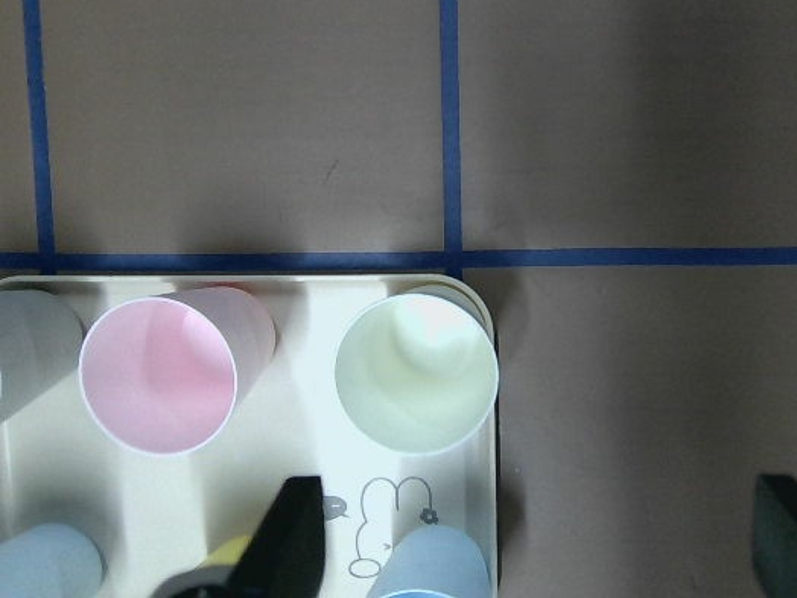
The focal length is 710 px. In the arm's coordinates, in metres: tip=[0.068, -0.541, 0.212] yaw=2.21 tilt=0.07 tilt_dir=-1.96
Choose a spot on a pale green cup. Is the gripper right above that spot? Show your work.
Pale green cup: at (414, 375)
Spot straight below the gripper: (530, 311)
Offset right in the picture ~ -0.068 m
Offset up in the picture ~ -0.036 m
Picture right, in the arm's axes = (cos(yaw), sin(yaw)) = (cos(2.21), sin(2.21)) = (-0.597, 0.803)
Picture up, in the arm's axes = (-sin(yaw), cos(yaw)) = (-0.803, -0.597)
Move = offset right * picture right + offset up * picture up = -0.068 * (-0.597, 0.803) + (-0.036) * (-0.803, -0.597) = (0.070, -0.033) m
Target = tip + move = (0.068, -0.541) + (0.070, -0.033) = (0.138, -0.574) m
Distance to move = sqrt(0.070**2 + (-0.033)**2) = 0.077 m
Lined up (within 0.02 m)? 0.077 >= 0.02, so no
